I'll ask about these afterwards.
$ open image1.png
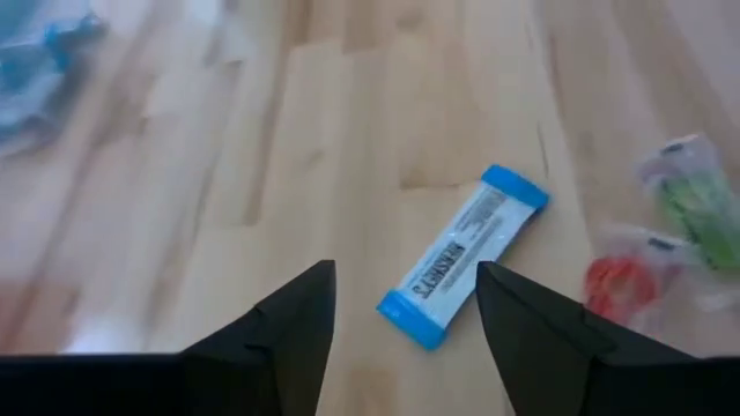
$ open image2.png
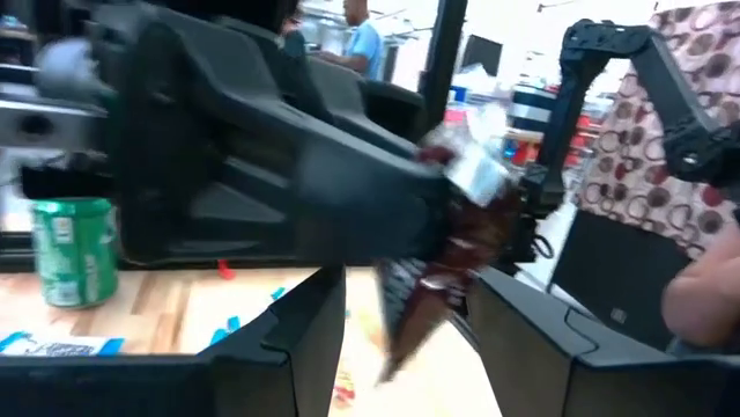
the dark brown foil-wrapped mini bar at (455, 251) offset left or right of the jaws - Right 0.6 centimetres
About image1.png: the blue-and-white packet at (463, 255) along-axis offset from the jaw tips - 5.9 centimetres
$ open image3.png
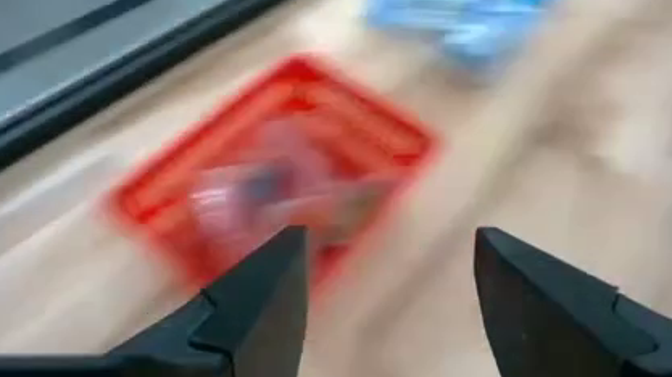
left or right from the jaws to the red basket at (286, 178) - Left
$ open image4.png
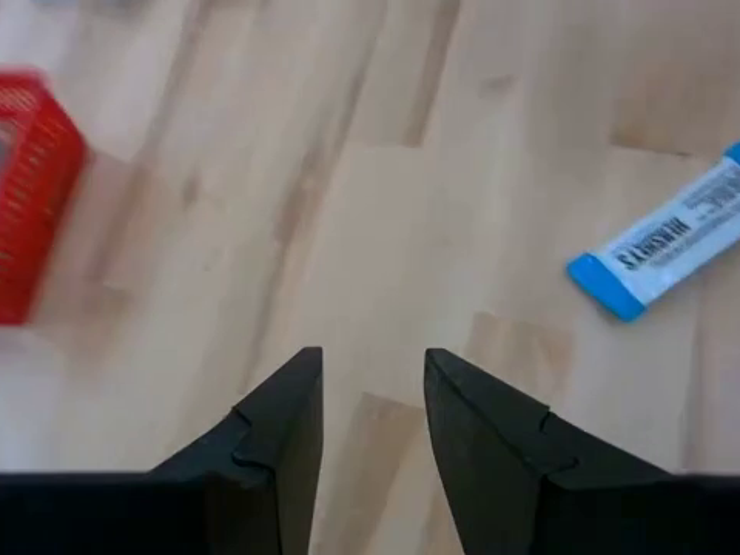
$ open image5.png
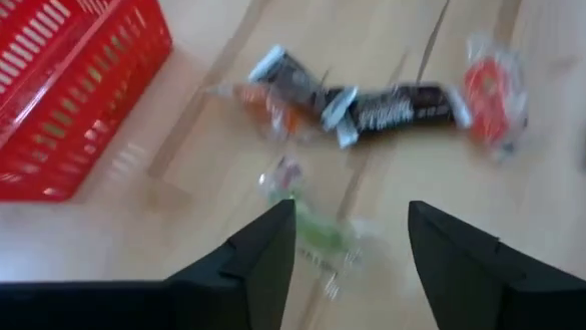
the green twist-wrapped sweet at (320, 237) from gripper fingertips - 6.1 centimetres
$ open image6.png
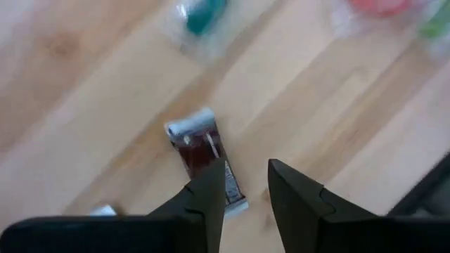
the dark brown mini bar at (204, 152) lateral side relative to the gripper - Left
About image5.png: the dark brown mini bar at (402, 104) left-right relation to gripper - Right
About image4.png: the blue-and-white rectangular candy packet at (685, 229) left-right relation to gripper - Right
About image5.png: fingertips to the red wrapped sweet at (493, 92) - Right 8.1 centimetres, then up 2.9 centimetres, then forward 7.9 centimetres
